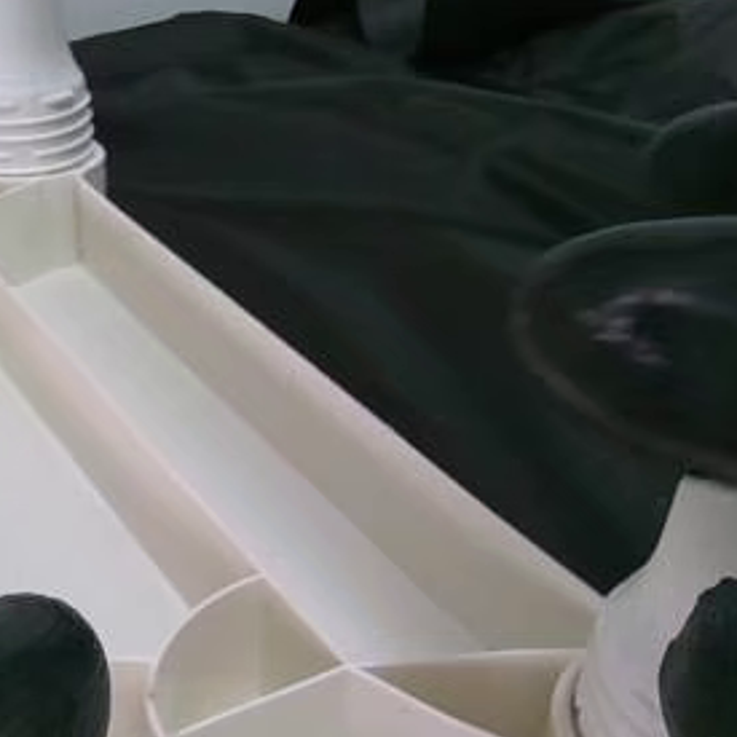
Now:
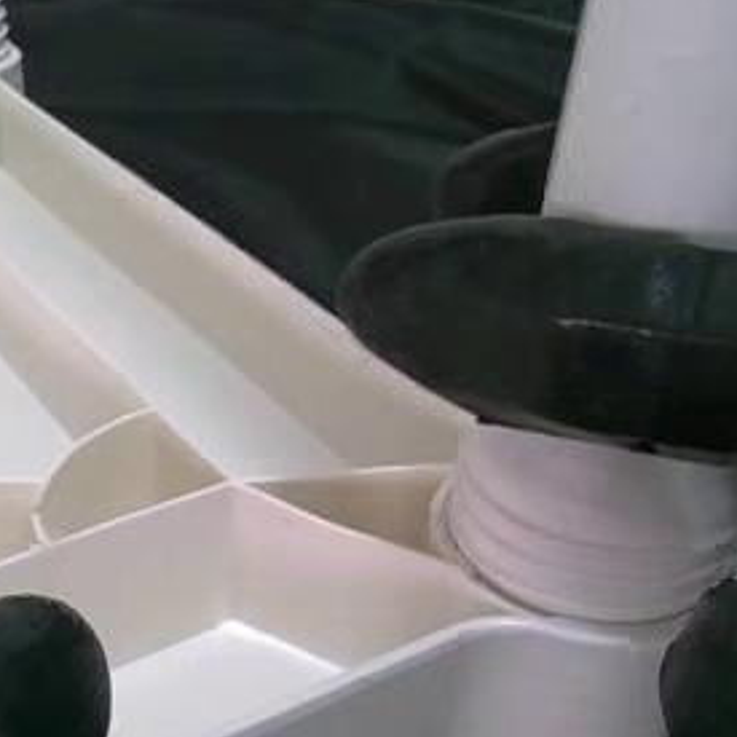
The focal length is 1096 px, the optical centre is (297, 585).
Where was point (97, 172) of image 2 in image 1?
[187, 287]
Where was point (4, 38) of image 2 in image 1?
[89, 139]
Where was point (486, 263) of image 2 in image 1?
moved
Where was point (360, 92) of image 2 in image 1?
[441, 190]
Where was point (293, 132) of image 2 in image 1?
[376, 234]
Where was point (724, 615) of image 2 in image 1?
on the gripper
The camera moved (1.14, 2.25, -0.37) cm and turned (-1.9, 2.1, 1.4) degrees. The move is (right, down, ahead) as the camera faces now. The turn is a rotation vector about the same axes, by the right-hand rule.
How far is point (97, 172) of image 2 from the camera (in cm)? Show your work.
Same point in image 1: (187, 287)
Lens distortion: small
Without the rotation = (187, 287) rotated by (1.9, -2.1, -1.4) degrees = (137, 249)
Parallax in y = 249 - 172 = 77 px
Pixels from centre = 249 - 585 = -336 px
Depth = (focal length * move down - pixels from centre * move ahead) / parallax = (1096 * 2.25 - (-336) * (-0.37)) / 77 = (2466 - 124.32) / 77 = 2341.68 / 77 = 30.4 cm
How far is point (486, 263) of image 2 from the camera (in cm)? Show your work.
Same point in image 1: it moved, so can't triangulate
Estimated depth ≈ 12.3 cm
